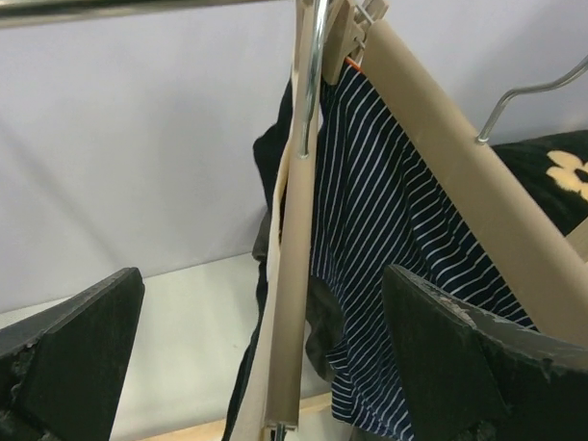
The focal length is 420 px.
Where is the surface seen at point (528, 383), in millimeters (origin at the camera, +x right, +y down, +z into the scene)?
(38, 26, 69)

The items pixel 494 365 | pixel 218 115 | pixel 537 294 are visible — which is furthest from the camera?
pixel 218 115

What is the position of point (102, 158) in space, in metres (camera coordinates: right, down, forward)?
(-0.213, -0.069, 0.447)

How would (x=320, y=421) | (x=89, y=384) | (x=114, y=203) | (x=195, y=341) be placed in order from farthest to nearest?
(x=195, y=341), (x=320, y=421), (x=114, y=203), (x=89, y=384)

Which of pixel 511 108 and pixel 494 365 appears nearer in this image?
pixel 494 365

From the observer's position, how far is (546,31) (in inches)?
21.10

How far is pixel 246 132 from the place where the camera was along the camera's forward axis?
492 mm

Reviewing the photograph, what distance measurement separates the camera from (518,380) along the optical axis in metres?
0.072

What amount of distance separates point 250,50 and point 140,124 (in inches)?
5.44

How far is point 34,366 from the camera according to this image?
76 mm

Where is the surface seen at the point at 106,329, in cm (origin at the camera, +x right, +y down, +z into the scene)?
(-5.1, 3.0, 11.0)

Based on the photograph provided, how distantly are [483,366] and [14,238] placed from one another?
562 mm

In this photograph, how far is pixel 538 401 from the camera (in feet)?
0.218

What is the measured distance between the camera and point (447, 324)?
3.87 inches

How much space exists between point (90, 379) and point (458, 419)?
87 mm

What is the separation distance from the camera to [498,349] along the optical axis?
0.078 meters

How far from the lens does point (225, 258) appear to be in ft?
2.241

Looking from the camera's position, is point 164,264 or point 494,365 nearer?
point 494,365

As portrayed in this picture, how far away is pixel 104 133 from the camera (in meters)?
0.424

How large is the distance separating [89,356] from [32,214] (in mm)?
456

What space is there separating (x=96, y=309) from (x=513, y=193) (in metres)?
0.151

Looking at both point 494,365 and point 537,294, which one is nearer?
point 494,365

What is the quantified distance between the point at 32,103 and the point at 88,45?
81 mm
